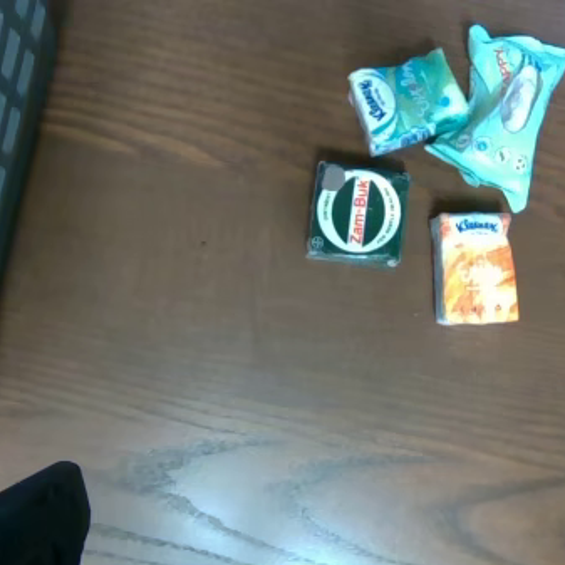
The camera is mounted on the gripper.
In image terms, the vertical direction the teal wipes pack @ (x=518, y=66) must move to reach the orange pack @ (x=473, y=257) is down.
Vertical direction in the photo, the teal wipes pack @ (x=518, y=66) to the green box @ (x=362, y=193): down.
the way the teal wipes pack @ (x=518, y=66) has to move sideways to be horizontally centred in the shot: left.
